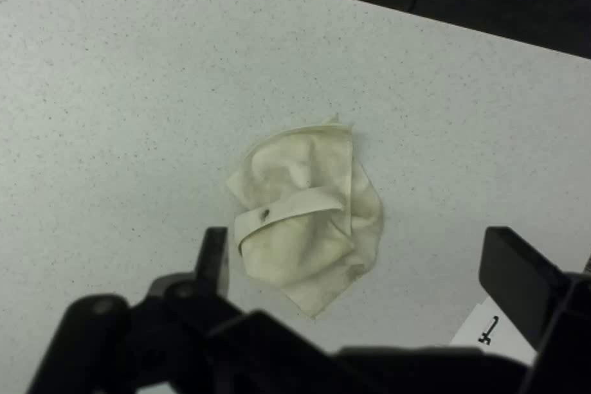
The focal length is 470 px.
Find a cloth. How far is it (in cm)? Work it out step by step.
Location: (309, 227)
Edges: (239, 247), (375, 192)
Span in the image = √((375 - 239)² + (247 - 192)²) = 147 px
Real span ≈ 15.7 cm
Depth = focal length × real span / span in the image = 470 × 15.7 / 147 = 50.2 cm
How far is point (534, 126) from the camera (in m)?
0.51
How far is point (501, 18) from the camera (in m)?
1.44
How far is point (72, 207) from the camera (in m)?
0.49
